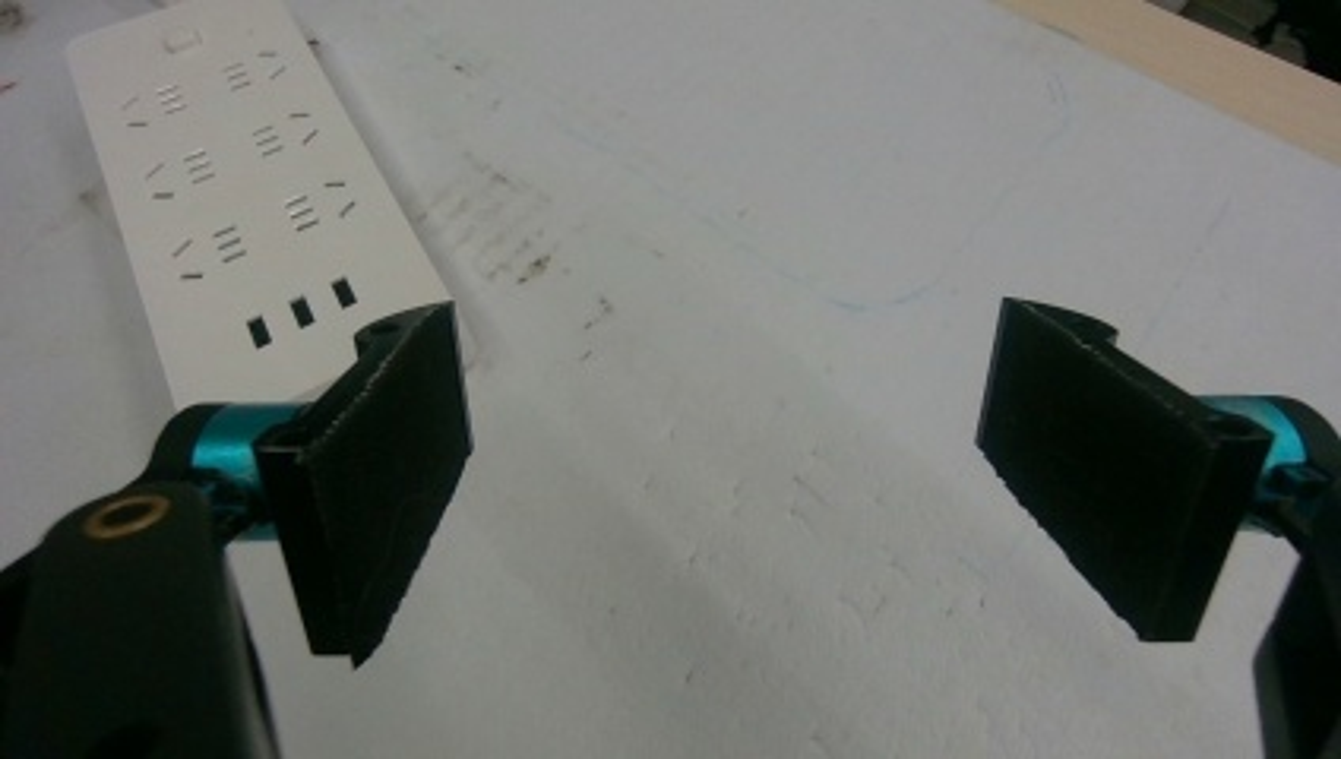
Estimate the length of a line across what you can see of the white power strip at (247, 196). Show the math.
Real size: about 8.5 cm
Edges: (124, 238), (367, 157)
Size in pixels = sqrt((367 - 124)^2 + (238 - 157)^2) = 256 px
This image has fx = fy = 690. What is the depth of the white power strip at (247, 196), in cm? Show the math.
Distance from the camera = focal length * real size / size in pixels = 690 * 8.5 / 256 = 22.9 cm
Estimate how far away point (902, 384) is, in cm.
23.2
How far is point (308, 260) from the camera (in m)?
0.23
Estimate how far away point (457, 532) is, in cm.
21.1
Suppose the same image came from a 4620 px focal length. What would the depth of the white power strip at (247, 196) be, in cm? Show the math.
Distance from the camera = focal length * real size / size in pixels = 4620 * 8.5 / 256 = 153.4 cm
